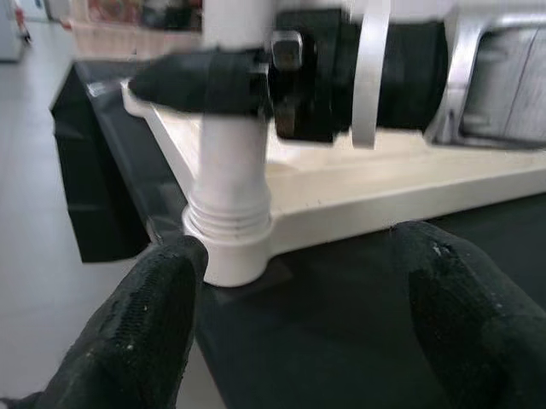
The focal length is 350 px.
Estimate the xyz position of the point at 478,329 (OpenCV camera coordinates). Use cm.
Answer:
(3.8, 2.3, 6.3)

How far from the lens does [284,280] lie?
9.14 inches

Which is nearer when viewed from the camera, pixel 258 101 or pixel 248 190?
pixel 258 101

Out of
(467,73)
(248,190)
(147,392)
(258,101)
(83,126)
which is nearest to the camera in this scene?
(147,392)

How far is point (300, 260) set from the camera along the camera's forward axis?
25.1 cm

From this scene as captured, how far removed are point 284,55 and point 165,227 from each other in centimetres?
17.2

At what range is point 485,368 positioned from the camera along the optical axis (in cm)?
6.2

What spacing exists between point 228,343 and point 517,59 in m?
0.178

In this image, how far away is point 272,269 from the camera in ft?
0.789

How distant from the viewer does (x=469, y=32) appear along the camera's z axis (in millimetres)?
106

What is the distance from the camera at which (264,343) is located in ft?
0.627

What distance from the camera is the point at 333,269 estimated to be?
247 millimetres

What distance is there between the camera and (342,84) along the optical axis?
0.424 feet

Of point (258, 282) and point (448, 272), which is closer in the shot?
point (448, 272)

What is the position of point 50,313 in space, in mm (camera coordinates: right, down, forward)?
(-576, 280, 877)

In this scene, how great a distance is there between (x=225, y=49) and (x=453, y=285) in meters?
0.132

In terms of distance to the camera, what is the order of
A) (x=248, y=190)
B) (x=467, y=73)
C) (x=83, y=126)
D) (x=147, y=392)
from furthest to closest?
(x=83, y=126) → (x=248, y=190) → (x=467, y=73) → (x=147, y=392)

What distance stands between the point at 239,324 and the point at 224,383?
3.5 cm

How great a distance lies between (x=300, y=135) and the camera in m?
0.156

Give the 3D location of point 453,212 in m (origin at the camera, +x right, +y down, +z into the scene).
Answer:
(0.177, 0.007, 0.337)

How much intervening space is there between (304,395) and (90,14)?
1.262m

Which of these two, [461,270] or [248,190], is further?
[248,190]

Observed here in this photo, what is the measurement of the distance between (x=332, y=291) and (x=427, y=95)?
0.481 feet
